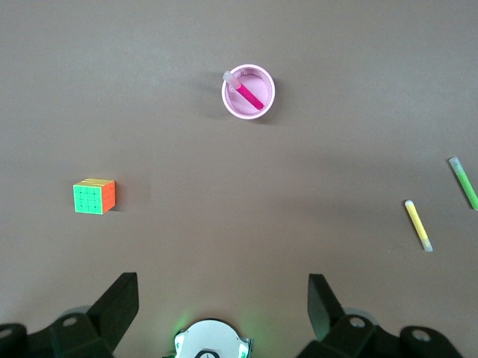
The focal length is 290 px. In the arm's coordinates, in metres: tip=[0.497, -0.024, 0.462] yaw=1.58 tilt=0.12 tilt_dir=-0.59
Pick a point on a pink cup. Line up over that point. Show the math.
Pink cup: at (249, 91)
Going straight down, the gripper lands at: (250, 171)
Error right in the image ≈ 0.002 m
Error up in the image ≈ 0.156 m
Image right, in the arm's axes = (cos(yaw), sin(yaw)) = (cos(1.58), sin(1.58)) = (-0.009, 1.000)
Image up, in the arm's axes = (-sin(yaw), cos(yaw)) = (-1.000, -0.009)
Move = error right * image right + error up * image up = 0.002 * (-0.009, 1.000) + 0.156 * (-1.000, -0.009) = (-0.156, 0.001) m
New position = tip + move = (0.497, -0.024) + (-0.156, 0.001) = (0.341, -0.023) m
Length of the move = sqrt((-0.156)^2 + 0.001^2) = 0.156 m
Lined up before moving (within 0.02 m)? 0.156 >= 0.02, so no
